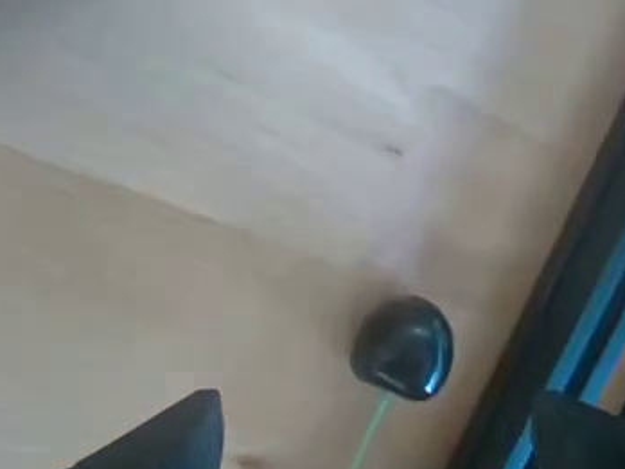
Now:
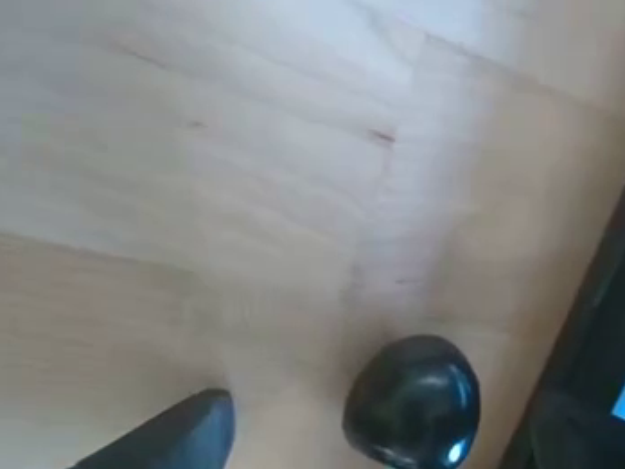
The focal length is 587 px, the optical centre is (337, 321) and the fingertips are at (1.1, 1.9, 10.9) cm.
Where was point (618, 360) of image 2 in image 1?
[561, 331]
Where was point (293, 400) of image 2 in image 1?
[312, 340]
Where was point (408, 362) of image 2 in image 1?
[401, 310]
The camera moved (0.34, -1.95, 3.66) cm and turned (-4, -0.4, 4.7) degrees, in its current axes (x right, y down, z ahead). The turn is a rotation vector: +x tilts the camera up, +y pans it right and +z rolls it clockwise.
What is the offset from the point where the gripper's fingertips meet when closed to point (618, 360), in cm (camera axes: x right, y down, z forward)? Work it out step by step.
Same point in image 1: (561, 331)
Lens distortion: small
Corrected for the turn = (561, 331) rotated by (4, 0.4, -4.7) degrees = (565, 271)
Disparity in y = 271 - 360 = -89 px
Pixels from centre = 271 - 321 = -50 px
Depth = (focal length * move down - pixels from centre * move ahead) / disparity = (587 * (-1.95) - (-50) * 3.66) / (-89) = (-1144.65 - (-183)) / (-89) = -961.65 / (-89) = 10.8 cm
Right of the camera = (x - centre x) * depth / focal length = (618 - 337) * 10.8 / 587 = 5.2 cm
Down from the camera = (y - centre y) * depth / focal length = (360 - 321) * 10.8 / 587 = 0.7 cm
Offset = (right, down, depth) - fingertips = (5.2, 0.7, 10.8) - (1.1, 1.9, 10.9) = (4.1, -1.2, -0.1) cm
Between the fingers? maybe
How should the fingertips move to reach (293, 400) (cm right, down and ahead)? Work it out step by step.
Same point in image 1: (312, 340)
Lens distortion: small
Corrected for the turn = (312, 340) rotated by (4, 0.4, -4.7) degrees = (316, 301)
Disparity in y = 301 - 400 = -99 px
Pixels from centre = 301 - 321 = -20 px
Depth = (focal length * move down - pixels from centre * move ahead) / disparity = (587 * (-1.95) - (-20) * 3.66) / (-99) = (-1144.65 - (-73.2)) / (-99) = -1071.45 / (-99) = 10.8 cm
Right of the camera = (x - centre x) * depth / focal length = (293 - 337) * 10.8 / 587 = -0.8 cm
Down from the camera = (y - centre y) * depth / focal length = (400 - 321) * 10.8 / 587 = 1.5 cm
Offset = (right, down, depth) - fingertips = (-0.8, 1.5, 10.8) - (1.1, 1.9, 10.9) = (-1.9, -0.4, -0.1) cm
Between the fingers? yes
